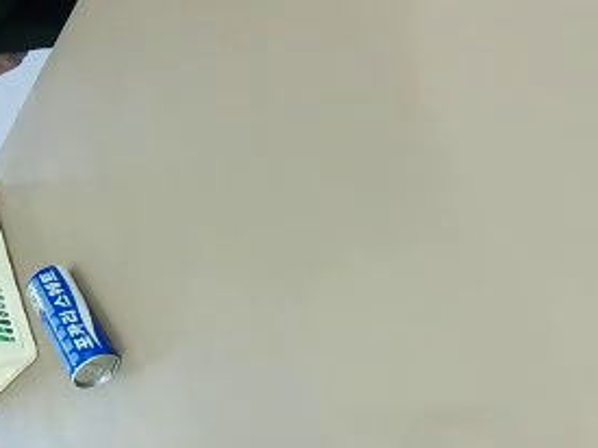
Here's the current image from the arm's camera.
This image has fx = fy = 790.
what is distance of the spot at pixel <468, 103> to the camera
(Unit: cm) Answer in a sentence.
In camera coordinates, the spot at pixel <468, 103> has a depth of 42.1 cm.
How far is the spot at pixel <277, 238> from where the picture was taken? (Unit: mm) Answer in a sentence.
From the lens, the spot at pixel <277, 238> is about 556 mm away.
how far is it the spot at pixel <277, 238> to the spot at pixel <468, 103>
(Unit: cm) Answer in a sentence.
From the spot at pixel <277, 238> to the spot at pixel <468, 103> it is 18.9 cm.
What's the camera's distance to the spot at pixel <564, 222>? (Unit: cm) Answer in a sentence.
Seen from the camera, the spot at pixel <564, 222> lies at a depth of 38.3 cm.
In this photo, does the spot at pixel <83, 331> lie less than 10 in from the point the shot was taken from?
No
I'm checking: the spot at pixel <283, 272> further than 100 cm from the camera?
No
